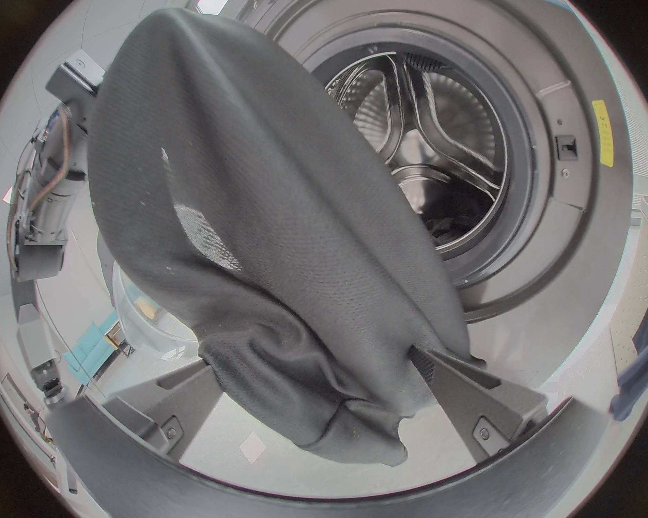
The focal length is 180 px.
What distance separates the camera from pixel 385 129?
13.80 inches

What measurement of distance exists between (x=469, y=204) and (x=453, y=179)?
0.242 ft

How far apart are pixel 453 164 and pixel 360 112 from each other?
0.266 meters

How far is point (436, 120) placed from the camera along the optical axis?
272 mm

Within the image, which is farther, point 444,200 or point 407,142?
point 444,200

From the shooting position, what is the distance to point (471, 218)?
310 millimetres

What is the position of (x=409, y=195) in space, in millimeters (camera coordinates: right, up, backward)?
(231, 172, -434)

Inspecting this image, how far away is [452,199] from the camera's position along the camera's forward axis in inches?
14.43

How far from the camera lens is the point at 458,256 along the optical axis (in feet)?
0.676

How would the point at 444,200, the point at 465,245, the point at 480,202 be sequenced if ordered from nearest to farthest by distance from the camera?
the point at 465,245, the point at 480,202, the point at 444,200

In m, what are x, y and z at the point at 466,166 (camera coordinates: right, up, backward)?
(0.317, 0.205, -0.298)

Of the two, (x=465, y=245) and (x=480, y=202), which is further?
(x=480, y=202)

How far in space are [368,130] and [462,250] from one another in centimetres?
37.4

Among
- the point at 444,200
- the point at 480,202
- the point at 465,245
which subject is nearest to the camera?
the point at 465,245

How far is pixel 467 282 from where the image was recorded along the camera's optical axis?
0.575 ft

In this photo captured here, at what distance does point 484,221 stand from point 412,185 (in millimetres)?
270

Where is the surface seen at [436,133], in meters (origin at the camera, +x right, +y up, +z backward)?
(0.242, 0.269, -0.288)

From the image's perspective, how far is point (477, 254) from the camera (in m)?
0.156

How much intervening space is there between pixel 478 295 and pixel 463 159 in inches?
12.16

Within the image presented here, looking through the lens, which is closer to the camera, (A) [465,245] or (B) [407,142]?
(A) [465,245]

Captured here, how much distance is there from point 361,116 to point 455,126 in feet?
0.757

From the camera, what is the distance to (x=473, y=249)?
18.1 centimetres

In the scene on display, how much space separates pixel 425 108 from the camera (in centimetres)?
26.9
